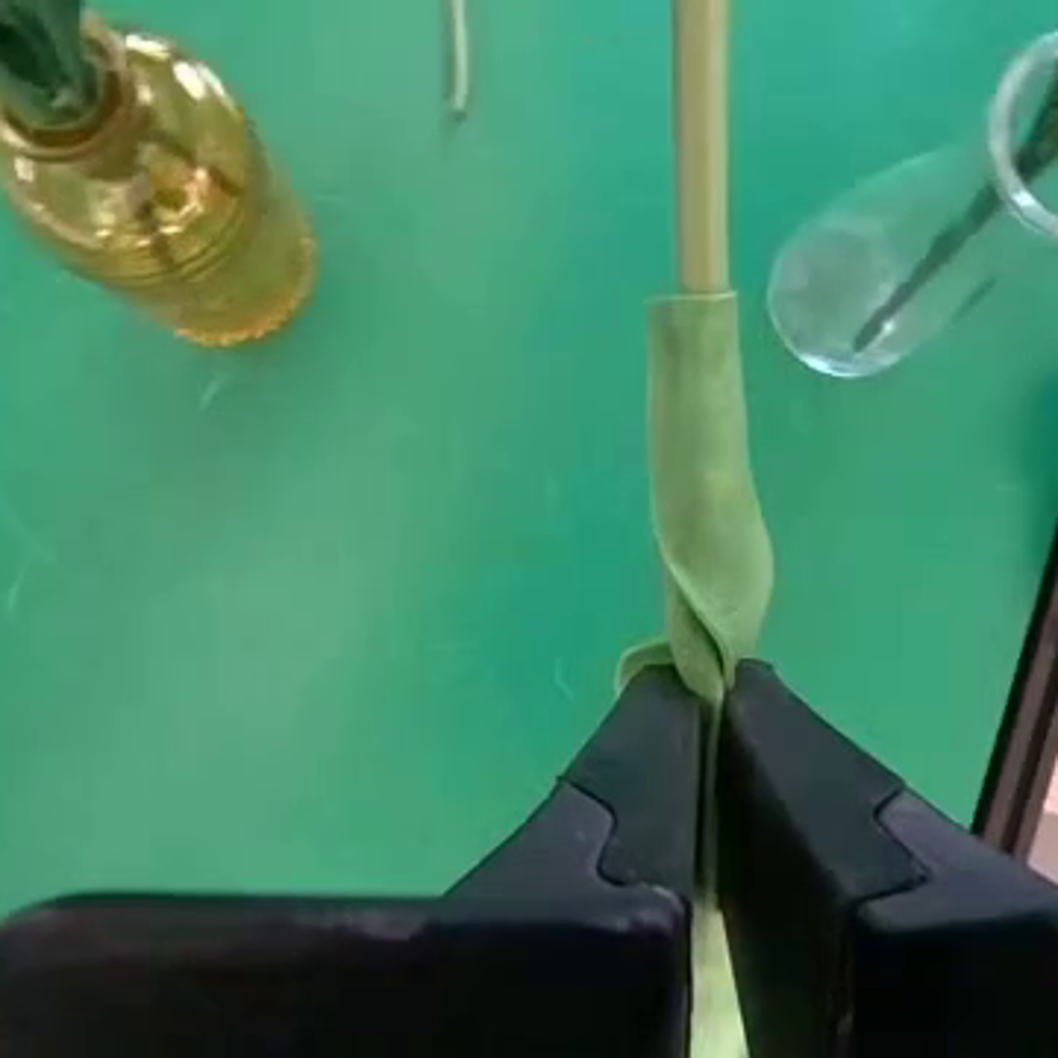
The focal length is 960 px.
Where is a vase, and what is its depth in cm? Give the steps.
Position in the image: (145, 189)
Edges: (49, 248), (249, 124)
Size in the image = sqrt((249 - 49)^2 + (248 - 124)^2) = 235 px
Physical size: about 5.7 cm
Depth = focal length * physical size / size in the image = 960 * 5.7 / 235 = 23.3 cm
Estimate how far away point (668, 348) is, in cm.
10.0
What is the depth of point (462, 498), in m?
0.340
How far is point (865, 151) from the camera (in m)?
0.355
